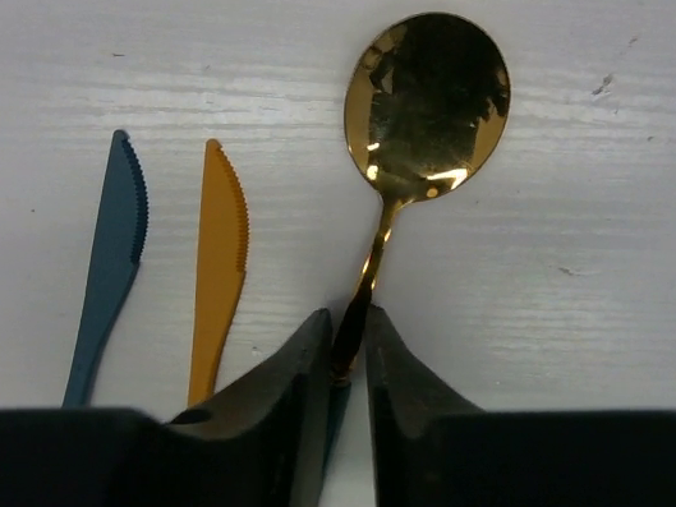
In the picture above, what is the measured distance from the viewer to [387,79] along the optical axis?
0.13 metres

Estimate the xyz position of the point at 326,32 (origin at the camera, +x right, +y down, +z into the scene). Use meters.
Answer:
(-0.003, -0.056, 0.127)

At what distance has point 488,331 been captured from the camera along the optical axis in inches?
5.73

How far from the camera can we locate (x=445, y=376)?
151 millimetres

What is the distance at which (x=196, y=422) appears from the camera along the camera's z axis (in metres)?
0.07

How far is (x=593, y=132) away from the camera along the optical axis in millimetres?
127

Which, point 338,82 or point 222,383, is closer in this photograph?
point 338,82

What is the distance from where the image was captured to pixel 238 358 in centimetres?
15.6

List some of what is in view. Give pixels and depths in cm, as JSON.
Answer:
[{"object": "orange knife", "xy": [220, 263], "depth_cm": 14.7}, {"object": "blue knife", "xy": [113, 250], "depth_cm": 14.9}]

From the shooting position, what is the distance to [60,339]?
15.9cm

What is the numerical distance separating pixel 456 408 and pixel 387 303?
0.234ft

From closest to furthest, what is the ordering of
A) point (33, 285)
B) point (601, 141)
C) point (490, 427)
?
1. point (490, 427)
2. point (601, 141)
3. point (33, 285)

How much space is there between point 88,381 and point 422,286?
10.9 cm

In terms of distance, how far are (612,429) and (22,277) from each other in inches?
6.54

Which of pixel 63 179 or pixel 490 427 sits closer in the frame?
pixel 490 427

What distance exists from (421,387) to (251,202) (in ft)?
0.25

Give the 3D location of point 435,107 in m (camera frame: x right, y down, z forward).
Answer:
(0.025, -0.037, 0.126)

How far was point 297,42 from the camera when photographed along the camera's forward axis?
12.8cm
